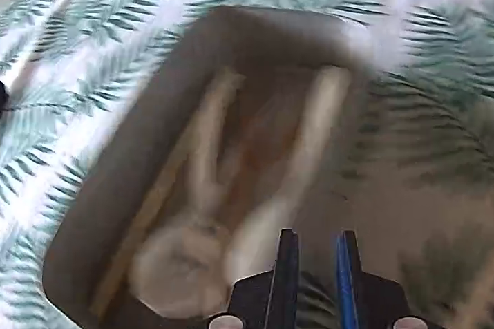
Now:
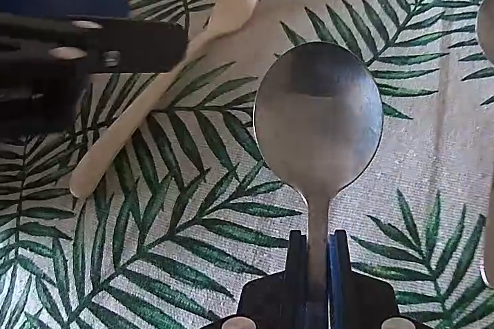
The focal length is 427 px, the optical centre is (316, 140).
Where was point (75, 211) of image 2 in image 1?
out of view
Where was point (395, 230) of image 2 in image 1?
out of view
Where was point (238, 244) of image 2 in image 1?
out of view
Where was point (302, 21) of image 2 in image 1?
out of view
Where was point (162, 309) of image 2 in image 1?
out of view
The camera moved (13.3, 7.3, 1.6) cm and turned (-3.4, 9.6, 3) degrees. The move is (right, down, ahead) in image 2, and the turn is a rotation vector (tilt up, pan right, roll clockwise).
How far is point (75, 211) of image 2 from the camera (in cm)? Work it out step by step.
Same point in image 1: out of view, so can't triangulate
Depth by eye ~ 16.7 cm
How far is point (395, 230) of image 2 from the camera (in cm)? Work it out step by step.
Same point in image 1: out of view, so can't triangulate
Depth by eye ~ 15.4 cm
